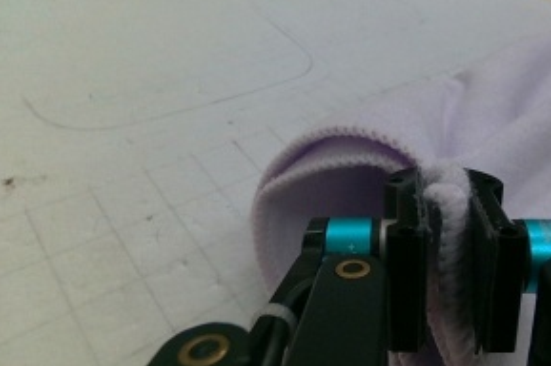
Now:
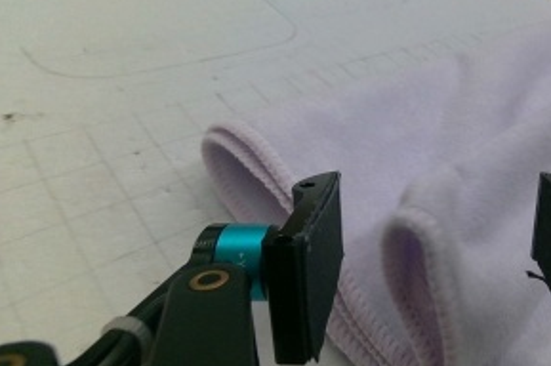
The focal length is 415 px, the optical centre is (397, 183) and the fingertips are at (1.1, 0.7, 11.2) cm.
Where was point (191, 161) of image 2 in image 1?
[209, 224]
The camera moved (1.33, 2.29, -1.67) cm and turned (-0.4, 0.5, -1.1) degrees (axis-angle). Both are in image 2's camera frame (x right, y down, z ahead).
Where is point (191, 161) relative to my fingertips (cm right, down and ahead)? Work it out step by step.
In image 1: (209, 224)
Lens distortion: small
Corrected for the turn = (209, 224) rotated by (0.4, -0.5, 1.1) degrees = (204, 218)
Disparity in y = 218 − 161 = 57 px
Pixels from centre = 218 − 183 = 35 px
Depth = (focal length × move down − pixels from centre × move ahead) ÷ disparity = (415 × 2.29 − 35 × (-1.67)) ÷ 57 = (950.35 − (-58.45)) ÷ 57 = 1008.8 ÷ 57 = 17.7 cm
Right of the camera = (x − centre x) × depth ÷ focal length = (191 − 397) × 17.7 ÷ 415 = -8.8 cm
Down from the camera = (y − centre y) × depth ÷ focal length = (161 − 183) × 17.7 ÷ 415 = -0.9 cm
From the fingertips = (right, down, depth) − fingertips = (-8.8, -0.9, 17.7) − (1.1, 0.7, 11.2) = (-9.9, -1.6, 6.5) cm
Between the fingers? no
